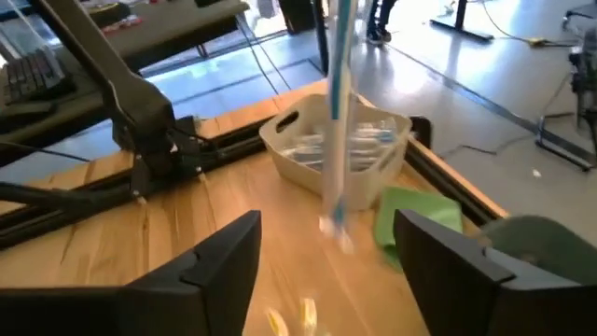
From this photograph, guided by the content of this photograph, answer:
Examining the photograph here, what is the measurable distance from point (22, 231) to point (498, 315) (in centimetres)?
65.4

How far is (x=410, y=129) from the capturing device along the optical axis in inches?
19.51

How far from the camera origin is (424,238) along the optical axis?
8.2cm

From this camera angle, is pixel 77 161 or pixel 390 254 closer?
pixel 390 254

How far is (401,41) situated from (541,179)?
194.6cm

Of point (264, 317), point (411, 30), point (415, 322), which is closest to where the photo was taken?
point (415, 322)

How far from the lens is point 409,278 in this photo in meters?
0.09

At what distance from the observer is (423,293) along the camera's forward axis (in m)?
0.08

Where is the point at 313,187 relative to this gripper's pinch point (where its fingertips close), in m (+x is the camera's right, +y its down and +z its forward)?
(0.004, 0.010, 0.336)

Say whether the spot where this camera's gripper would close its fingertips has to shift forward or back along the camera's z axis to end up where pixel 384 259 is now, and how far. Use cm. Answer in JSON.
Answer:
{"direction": "forward", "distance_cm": 24.8}

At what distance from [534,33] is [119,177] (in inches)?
125.72

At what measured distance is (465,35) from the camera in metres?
2.73

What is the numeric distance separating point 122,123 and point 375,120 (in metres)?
0.37

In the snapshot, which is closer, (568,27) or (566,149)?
(566,149)

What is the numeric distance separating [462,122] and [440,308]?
2.02 m

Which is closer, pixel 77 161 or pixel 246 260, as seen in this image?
pixel 246 260

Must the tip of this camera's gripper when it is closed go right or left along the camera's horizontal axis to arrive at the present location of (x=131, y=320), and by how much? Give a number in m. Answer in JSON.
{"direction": "left", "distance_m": 0.032}

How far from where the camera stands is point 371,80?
7.977 feet

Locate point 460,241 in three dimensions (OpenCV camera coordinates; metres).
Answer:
(0.040, 0.019, 0.076)

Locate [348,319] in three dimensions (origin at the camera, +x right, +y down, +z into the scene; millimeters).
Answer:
(47, 159, 314)

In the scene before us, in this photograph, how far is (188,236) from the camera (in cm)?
43.4

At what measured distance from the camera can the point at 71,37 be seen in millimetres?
376

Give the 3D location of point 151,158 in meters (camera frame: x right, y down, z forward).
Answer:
(-0.250, -0.016, 0.492)

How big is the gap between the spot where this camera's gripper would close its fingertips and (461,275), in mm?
49

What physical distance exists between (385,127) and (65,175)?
0.63 meters

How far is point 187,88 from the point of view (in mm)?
2910

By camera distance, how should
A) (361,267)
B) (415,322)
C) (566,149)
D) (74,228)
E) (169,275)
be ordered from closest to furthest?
(169,275) → (415,322) → (361,267) → (74,228) → (566,149)
